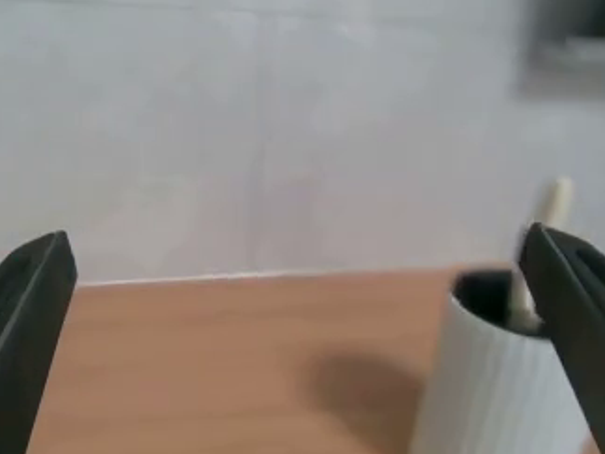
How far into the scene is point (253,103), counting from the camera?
Approx. 32.3 inches
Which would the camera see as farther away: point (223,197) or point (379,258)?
Point (379,258)
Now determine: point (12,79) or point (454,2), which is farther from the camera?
Point (454,2)
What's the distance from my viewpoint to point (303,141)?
Approx. 34.1 inches
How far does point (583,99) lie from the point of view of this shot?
Approx. 39.2 inches
